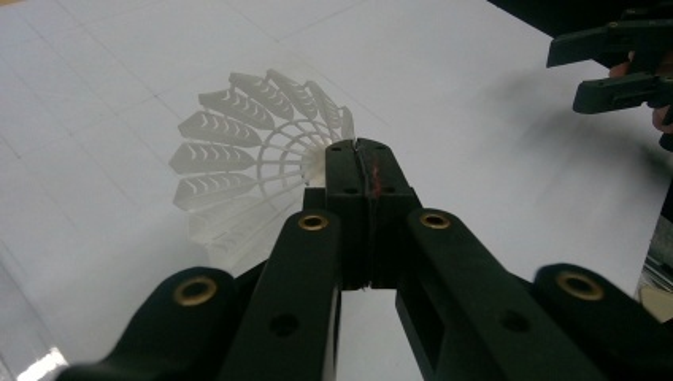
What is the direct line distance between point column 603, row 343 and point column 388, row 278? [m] Approximately 0.047 meters.
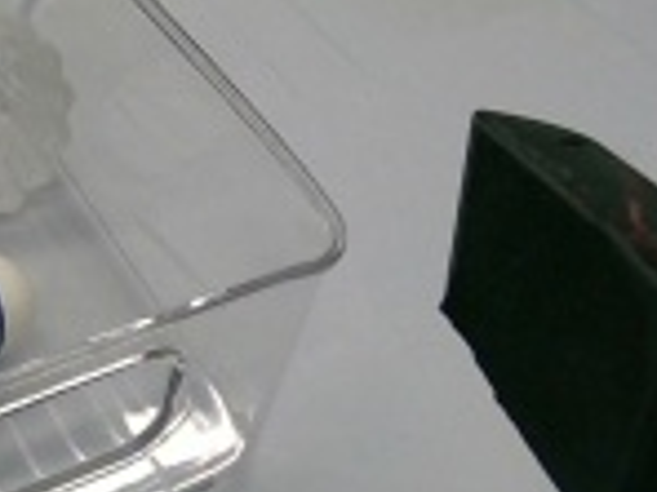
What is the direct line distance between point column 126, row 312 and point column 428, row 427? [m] Approximately 0.082 meters.
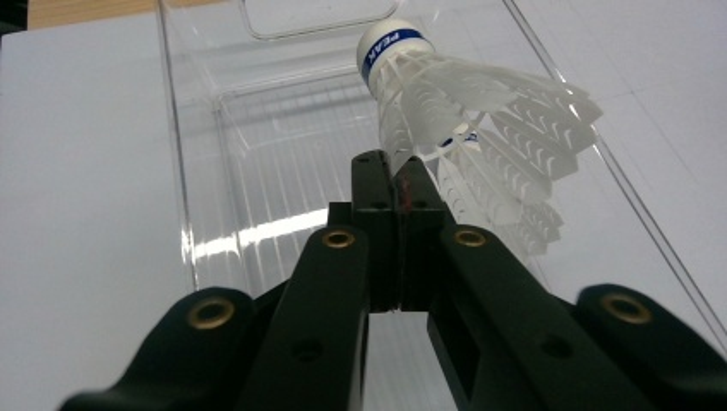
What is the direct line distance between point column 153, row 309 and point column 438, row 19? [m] Approximately 0.261 meters.
